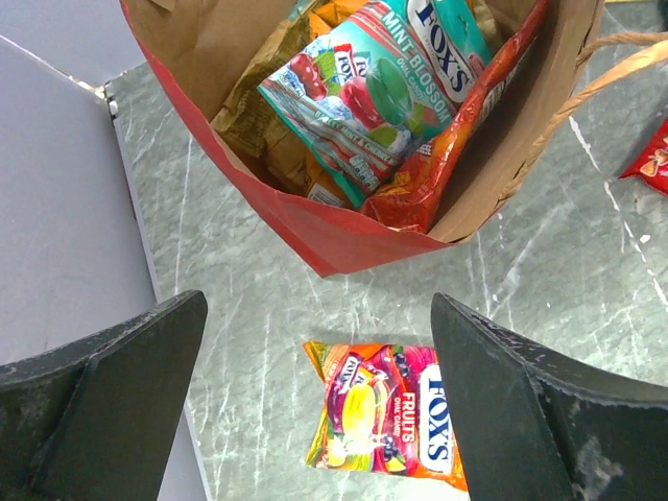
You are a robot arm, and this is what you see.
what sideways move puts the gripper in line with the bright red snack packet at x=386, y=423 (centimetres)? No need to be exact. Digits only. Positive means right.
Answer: 5
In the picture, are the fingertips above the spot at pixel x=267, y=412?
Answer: yes
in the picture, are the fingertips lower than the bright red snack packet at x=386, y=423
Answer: no
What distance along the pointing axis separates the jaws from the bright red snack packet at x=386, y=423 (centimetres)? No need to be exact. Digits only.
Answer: 4
